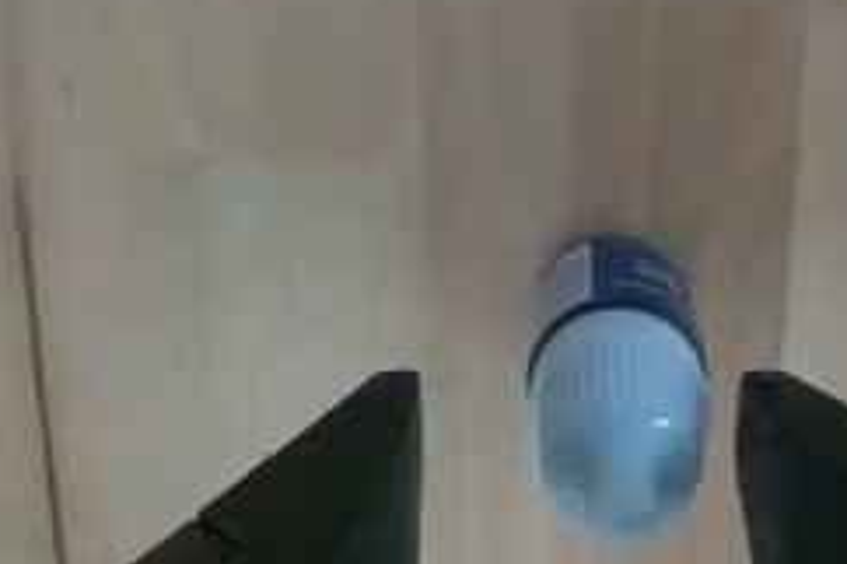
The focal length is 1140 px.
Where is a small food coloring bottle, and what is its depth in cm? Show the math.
Location: (614, 394)
Opposite edges: (526, 388), (712, 388)
Size in pixels = 712 - 526 = 186 px
Actual size: about 1.8 cm
Depth = focal length * actual size / size in pixels = 1140 * 1.8 / 186 = 11.0 cm
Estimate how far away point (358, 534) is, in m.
0.075
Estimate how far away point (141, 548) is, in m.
0.154
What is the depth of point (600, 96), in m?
0.131
